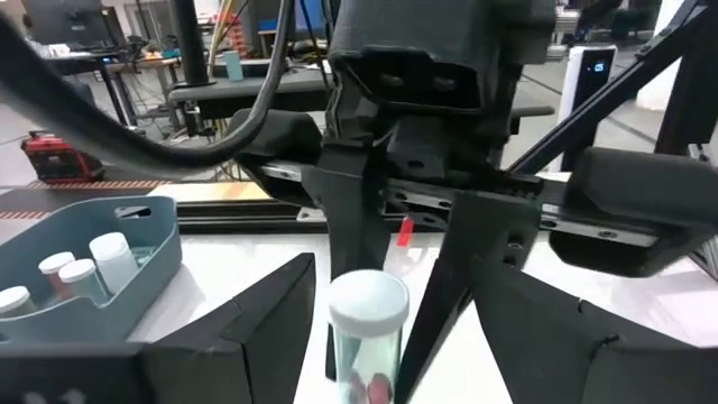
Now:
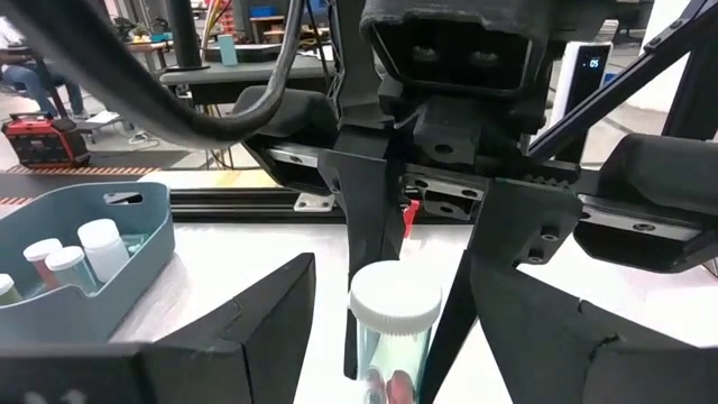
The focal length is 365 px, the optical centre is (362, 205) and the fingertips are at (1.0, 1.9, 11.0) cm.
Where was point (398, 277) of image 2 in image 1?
[369, 285]
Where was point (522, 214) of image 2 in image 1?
[488, 224]
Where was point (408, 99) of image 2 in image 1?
[385, 118]
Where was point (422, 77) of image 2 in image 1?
[395, 99]
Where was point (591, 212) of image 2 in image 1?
[557, 221]
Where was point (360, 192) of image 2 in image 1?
[340, 206]
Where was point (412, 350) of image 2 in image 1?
[389, 354]
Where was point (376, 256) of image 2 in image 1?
[355, 265]
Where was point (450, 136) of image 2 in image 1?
[419, 153]
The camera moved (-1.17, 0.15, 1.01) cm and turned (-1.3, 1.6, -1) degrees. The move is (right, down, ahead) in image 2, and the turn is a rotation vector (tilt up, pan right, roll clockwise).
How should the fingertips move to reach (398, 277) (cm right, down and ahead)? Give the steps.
Match in image 1: (369, 285)
Lens distortion: small
With the camera's turn undone = (369, 285) rotated by (1.3, -1.6, 1) degrees = (357, 276)
Disparity in x = 357 - 398 = -41 px
Pixels from centre = 357 - 362 = -5 px
Depth = (focal length * move right - pixels from centre * move ahead) / disparity = (365 * (-1.17) - (-5) * 1.01) / (-41) = (-427.05 - (-5.05)) / (-41) = -422 / (-41) = 10.3 cm
Right of the camera = (x - centre x) * depth / focal length = (398 - 362) * 10.3 / 365 = 1.0 cm
Down from the camera = (y - centre y) * depth / focal length = (277 - 205) * 10.3 / 365 = 2.0 cm
Offset = (right, down, depth) - fingertips = (1.0, 2.0, 10.3) - (1.0, 1.9, 11.0) = (0.0, 0.1, -0.7) cm
Between the fingers? yes
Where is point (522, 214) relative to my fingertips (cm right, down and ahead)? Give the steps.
Match in image 1: (488, 224)
Lens distortion: small
With the camera's turn undone = (488, 224) rotated by (1.3, -1.6, 1) degrees = (476, 218)
Disparity in x = 476 - 522 = -46 px
Pixels from centre = 476 - 362 = 114 px
Depth = (focal length * move right - pixels from centre * move ahead) / disparity = (365 * (-1.17) - 114 * 1.01) / (-46) = (-427.05 - 115.14) / (-46) = -542.19 / (-46) = 11.8 cm
Right of the camera = (x - centre x) * depth / focal length = (522 - 362) * 11.8 / 365 = 5.2 cm
Down from the camera = (y - centre y) * depth / focal length = (214 - 205) * 11.8 / 365 = 0.3 cm
Offset = (right, down, depth) - fingertips = (5.2, 0.3, 11.8) - (1.0, 1.9, 11.0) = (4.2, -1.6, 0.8) cm
Between the fingers? maybe
